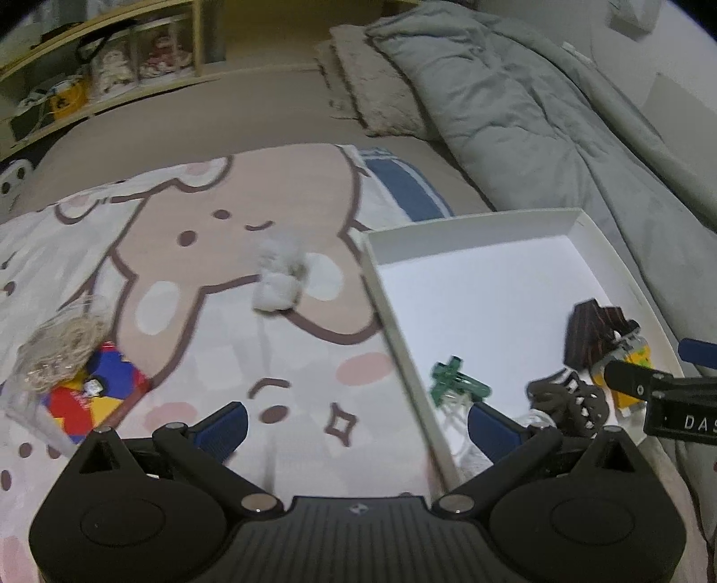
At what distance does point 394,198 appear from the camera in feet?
1.350

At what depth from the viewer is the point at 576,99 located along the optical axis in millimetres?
456

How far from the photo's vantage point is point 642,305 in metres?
0.294

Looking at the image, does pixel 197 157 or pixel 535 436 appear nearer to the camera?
pixel 535 436

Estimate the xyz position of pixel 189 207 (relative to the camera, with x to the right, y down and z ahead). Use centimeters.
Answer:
(-21.4, -15.2, 36.5)

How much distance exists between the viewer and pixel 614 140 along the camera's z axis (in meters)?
0.434

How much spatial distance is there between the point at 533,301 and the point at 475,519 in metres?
0.326

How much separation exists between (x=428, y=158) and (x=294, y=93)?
390 millimetres

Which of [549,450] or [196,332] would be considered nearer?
[549,450]

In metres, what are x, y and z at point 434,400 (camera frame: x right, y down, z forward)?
(0.058, 0.056, 0.248)

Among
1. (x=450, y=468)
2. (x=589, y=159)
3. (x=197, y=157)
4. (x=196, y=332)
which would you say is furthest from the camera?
(x=197, y=157)

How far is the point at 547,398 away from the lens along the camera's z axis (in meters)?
0.250

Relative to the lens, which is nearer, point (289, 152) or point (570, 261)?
point (570, 261)

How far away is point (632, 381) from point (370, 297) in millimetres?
240

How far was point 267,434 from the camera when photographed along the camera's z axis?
0.242 metres

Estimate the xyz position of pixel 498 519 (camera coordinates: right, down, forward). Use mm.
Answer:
(27, 37, 52)

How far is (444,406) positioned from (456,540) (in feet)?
0.724

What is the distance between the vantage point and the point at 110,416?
202 millimetres

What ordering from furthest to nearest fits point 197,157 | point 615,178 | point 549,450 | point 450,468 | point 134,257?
point 197,157
point 615,178
point 134,257
point 450,468
point 549,450

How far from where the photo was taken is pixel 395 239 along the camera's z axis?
12.11 inches

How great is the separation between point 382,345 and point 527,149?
1.343ft

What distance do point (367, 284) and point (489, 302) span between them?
126 millimetres

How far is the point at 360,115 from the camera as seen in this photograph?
0.612 m
